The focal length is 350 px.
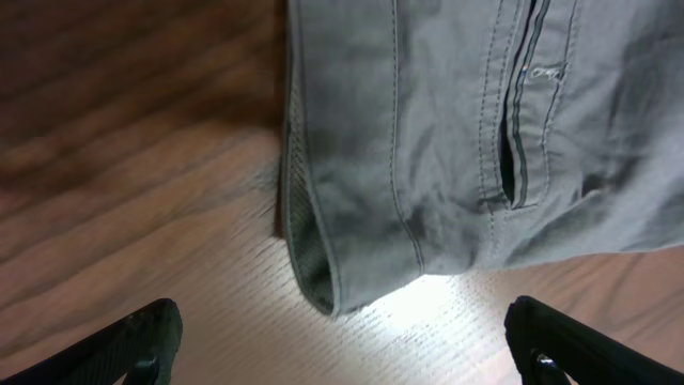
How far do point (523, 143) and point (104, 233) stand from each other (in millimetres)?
187

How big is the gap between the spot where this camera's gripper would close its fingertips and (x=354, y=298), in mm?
68

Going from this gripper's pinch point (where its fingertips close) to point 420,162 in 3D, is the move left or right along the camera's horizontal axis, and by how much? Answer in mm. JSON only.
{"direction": "right", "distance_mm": 35}

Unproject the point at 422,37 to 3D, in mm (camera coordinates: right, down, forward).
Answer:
(32, -64, 143)

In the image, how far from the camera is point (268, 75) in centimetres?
13.4

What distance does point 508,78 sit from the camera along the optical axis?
157 mm

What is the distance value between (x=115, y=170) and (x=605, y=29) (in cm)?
22.7

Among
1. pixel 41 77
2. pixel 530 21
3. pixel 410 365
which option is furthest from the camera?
pixel 410 365

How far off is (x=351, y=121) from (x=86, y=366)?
114 mm

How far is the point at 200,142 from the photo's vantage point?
134 mm

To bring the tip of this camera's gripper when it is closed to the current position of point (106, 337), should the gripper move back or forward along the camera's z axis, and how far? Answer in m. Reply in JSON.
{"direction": "back", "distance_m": 0.027}

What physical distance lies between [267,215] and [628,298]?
261 mm

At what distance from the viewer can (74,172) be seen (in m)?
0.124

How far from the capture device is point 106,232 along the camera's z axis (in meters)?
0.133

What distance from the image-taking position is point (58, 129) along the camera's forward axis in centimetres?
11.9

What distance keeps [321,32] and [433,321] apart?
0.158 metres

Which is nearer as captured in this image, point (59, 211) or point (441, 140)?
point (59, 211)

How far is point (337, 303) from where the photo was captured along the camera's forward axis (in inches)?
6.28

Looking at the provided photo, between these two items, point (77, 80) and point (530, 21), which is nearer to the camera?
point (77, 80)

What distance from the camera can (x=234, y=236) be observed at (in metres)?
0.148

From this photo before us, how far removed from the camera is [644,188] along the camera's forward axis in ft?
0.609

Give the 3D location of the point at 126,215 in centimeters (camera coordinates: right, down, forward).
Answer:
(-8.5, 0.9, 13.3)

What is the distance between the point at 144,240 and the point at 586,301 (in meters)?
0.263

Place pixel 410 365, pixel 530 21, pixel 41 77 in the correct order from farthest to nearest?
pixel 410 365 → pixel 530 21 → pixel 41 77

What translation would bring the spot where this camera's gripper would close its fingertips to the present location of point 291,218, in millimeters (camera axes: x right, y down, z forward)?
(-22, -23, 53)

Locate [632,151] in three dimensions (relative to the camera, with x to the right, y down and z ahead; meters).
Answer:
(0.152, -0.022, 0.183)
